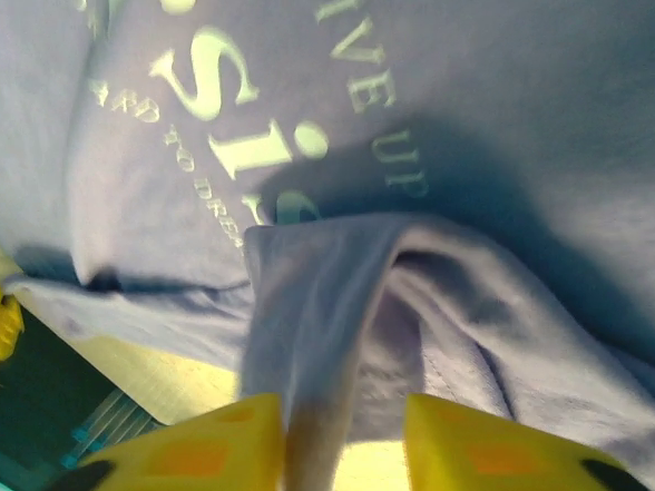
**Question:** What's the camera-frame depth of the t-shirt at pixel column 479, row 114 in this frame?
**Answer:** approx. 8.8 cm

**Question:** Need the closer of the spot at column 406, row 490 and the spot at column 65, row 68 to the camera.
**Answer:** the spot at column 65, row 68

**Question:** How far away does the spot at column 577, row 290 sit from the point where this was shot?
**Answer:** approx. 10.0 cm

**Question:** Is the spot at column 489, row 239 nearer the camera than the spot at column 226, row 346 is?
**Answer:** yes

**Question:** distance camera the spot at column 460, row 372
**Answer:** approx. 12.6 cm

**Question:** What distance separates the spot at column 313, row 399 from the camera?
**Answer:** approx. 9.7 cm

